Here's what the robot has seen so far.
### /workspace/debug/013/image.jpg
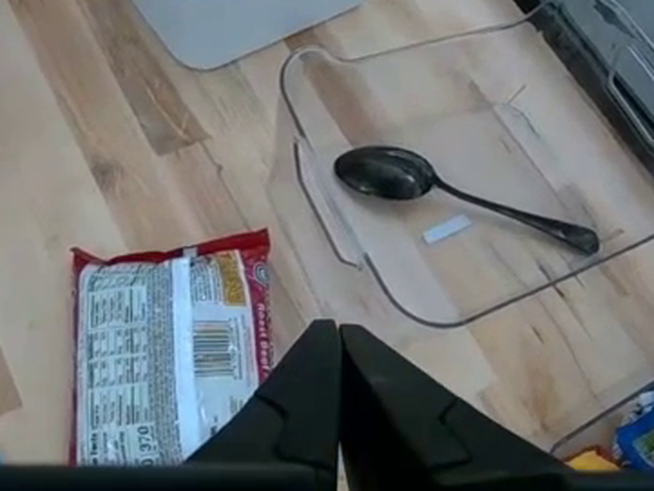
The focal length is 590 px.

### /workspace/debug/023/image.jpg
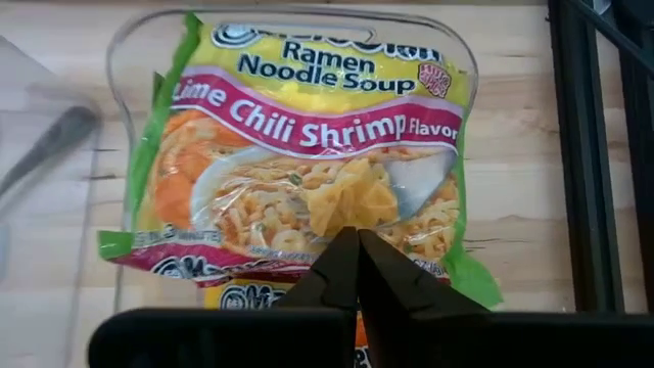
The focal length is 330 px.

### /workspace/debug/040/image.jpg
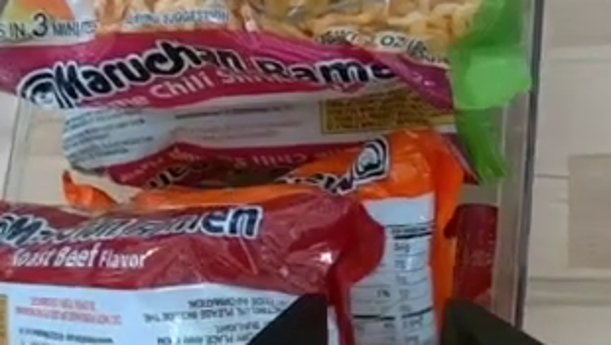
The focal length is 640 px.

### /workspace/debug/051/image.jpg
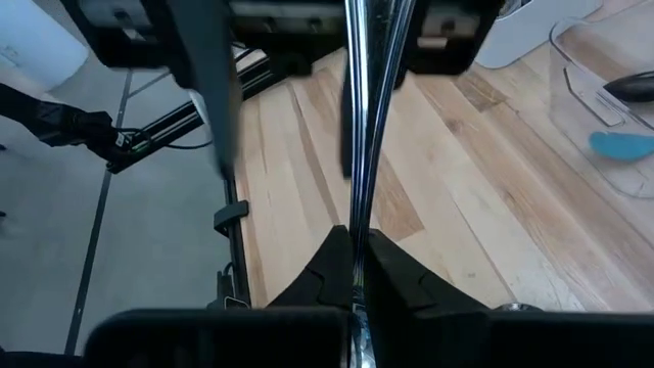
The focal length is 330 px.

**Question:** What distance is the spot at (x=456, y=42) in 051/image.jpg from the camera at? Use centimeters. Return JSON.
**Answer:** {"value_cm": 16.3}

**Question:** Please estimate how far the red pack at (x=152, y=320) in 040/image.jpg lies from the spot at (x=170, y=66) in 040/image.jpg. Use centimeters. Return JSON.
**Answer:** {"value_cm": 5.9}

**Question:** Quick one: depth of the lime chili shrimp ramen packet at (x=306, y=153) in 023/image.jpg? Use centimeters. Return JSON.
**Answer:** {"value_cm": 12.1}

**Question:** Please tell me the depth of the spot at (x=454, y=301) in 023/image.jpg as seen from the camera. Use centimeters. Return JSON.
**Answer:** {"value_cm": 6.0}

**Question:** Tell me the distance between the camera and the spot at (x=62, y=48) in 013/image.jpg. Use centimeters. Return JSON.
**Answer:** {"value_cm": 40.7}

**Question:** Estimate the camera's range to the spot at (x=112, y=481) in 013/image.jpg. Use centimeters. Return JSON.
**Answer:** {"value_cm": 3.3}

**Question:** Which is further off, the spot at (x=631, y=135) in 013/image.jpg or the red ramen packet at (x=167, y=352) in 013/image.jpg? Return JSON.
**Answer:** {"value": "spot at (x=631, y=135) in 013/image.jpg"}

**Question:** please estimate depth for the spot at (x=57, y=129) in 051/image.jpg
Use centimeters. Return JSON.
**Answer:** {"value_cm": 57.8}

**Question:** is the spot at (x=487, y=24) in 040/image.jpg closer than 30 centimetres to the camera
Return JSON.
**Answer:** {"value": true}

